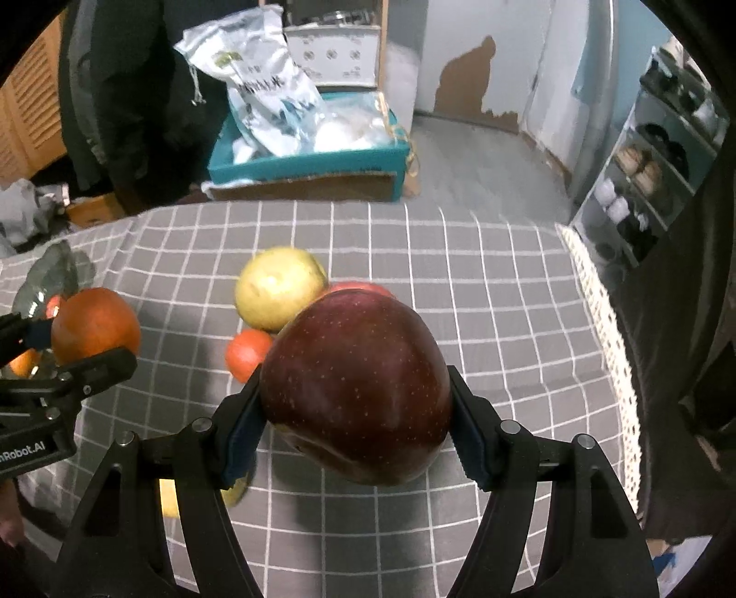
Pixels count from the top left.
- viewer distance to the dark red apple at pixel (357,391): 71 millimetres
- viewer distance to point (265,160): 405 millimetres
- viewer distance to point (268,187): 448 millimetres
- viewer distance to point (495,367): 233 millimetres
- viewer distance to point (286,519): 158 millimetres
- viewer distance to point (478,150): 1158 millimetres
